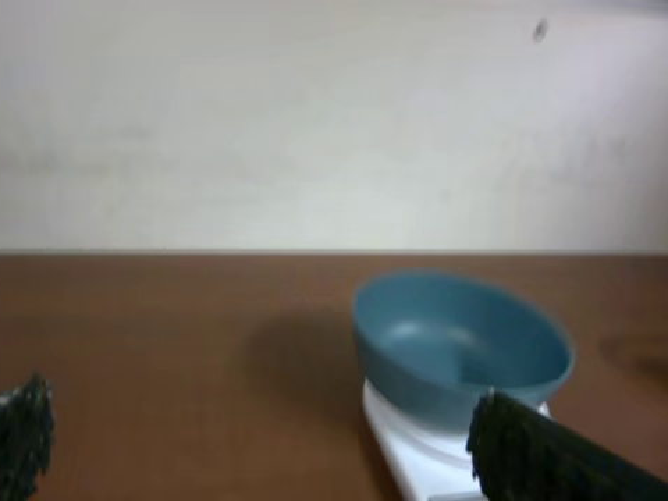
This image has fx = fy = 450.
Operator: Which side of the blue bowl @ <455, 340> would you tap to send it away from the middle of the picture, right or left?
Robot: left
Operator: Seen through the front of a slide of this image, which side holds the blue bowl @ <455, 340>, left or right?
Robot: right
